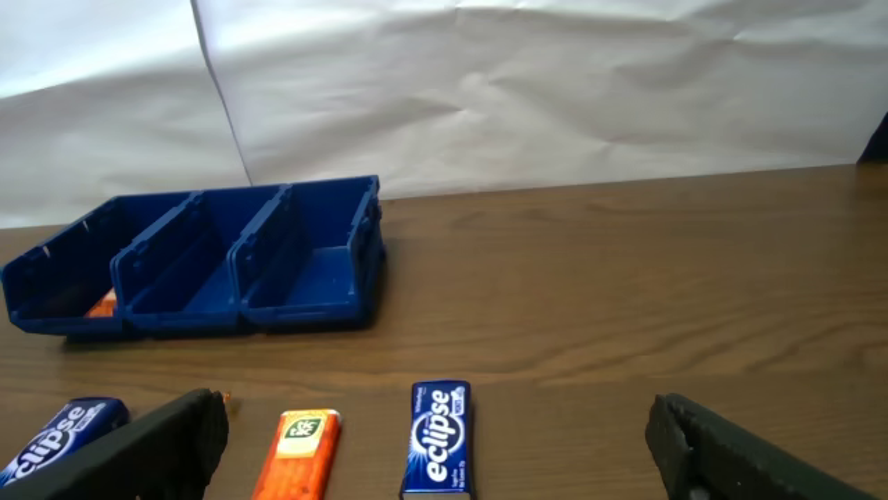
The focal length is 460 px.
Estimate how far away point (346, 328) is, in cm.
39.6
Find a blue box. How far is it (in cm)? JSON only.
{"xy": [272, 279], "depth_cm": 41.7}
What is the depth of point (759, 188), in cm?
56.1
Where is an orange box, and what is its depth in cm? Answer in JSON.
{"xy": [297, 465], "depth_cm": 26.5}
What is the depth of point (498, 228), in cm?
53.2
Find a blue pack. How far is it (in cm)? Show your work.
Pixel: (439, 456)
Edge pixels: (410, 440), (469, 440)
Apparent size = 469 - 410 = 59 px
Actual size: about 3.5 cm
Depth = focal length * actual size / apparent size = 460 * 3.5 / 59 = 27.3 cm
